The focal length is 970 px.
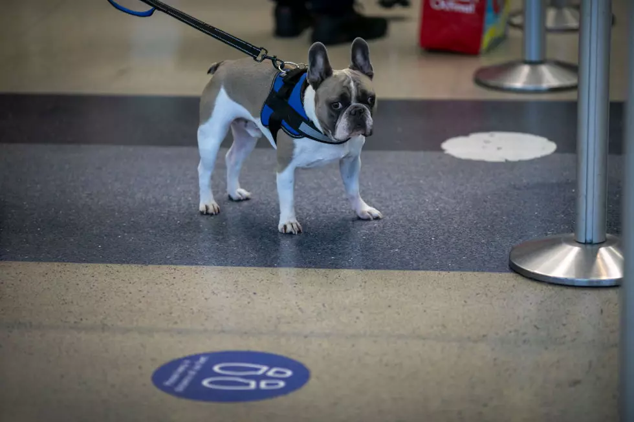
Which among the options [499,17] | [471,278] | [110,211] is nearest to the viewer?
[471,278]

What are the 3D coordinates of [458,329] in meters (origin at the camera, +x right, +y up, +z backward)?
(0.45, -0.38, -3.08)

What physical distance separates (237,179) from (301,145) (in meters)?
0.71

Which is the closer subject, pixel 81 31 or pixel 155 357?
pixel 155 357

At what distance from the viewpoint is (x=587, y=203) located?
343 centimetres

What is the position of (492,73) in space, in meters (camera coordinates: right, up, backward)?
(1.20, 0.94, -6.59)

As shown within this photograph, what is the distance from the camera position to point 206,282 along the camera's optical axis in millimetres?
3502

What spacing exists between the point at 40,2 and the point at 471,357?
314 inches

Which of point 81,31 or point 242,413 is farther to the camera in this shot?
point 81,31

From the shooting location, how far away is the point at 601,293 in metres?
3.31

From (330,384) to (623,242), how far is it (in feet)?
2.98

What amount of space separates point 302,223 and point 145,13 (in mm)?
1082

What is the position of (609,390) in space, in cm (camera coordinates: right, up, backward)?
(81, -50, -267)

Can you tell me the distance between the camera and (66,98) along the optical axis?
6.33 metres

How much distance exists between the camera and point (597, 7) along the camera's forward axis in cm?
321

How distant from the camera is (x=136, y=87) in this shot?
6613 mm

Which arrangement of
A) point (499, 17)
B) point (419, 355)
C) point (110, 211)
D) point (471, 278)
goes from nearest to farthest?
1. point (419, 355)
2. point (471, 278)
3. point (110, 211)
4. point (499, 17)

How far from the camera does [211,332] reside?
10.2 feet

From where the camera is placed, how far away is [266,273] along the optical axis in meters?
3.57

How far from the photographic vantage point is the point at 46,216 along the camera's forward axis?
4270 mm

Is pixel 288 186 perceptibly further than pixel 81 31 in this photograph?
No

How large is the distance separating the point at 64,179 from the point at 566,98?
124 inches

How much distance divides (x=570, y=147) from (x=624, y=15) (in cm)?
383
